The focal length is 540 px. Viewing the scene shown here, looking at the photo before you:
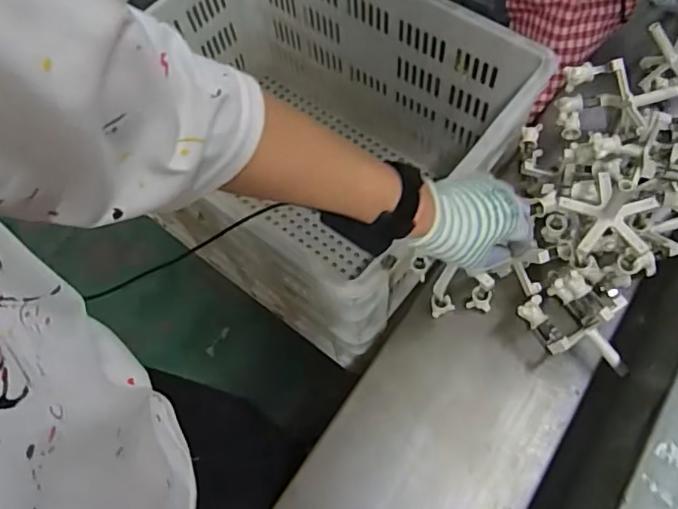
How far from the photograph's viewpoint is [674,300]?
0.67 metres

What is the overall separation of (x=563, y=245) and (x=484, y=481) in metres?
0.29

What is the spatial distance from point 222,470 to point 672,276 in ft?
1.98

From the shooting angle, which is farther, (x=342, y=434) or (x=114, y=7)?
(x=342, y=434)

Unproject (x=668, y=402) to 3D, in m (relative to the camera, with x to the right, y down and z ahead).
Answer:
(0.309, 0.138, 0.492)

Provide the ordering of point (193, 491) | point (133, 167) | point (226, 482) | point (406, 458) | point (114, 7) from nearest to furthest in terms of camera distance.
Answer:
point (114, 7) < point (133, 167) < point (193, 491) < point (226, 482) < point (406, 458)

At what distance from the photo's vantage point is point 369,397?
67.4 centimetres

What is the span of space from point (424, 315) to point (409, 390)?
110mm

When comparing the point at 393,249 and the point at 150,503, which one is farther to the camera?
the point at 393,249

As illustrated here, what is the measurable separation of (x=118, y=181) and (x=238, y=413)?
0.41m

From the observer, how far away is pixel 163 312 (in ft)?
4.58

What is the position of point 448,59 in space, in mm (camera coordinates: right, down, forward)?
(175, -313, 861)

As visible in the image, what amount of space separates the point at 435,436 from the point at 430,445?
0.038 ft

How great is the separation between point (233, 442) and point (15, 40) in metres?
0.50

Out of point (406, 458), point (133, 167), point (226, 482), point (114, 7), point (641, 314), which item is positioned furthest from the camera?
point (641, 314)

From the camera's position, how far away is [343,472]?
0.65 meters

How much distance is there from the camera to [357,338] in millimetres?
788

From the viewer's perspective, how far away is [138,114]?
0.30m

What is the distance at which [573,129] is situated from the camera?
2.333ft

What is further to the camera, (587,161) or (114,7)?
(587,161)

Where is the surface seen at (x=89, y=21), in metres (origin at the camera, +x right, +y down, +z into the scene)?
(-0.106, -0.100, 0.238)

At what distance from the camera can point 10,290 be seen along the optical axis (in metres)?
0.25

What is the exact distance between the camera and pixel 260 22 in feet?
3.61
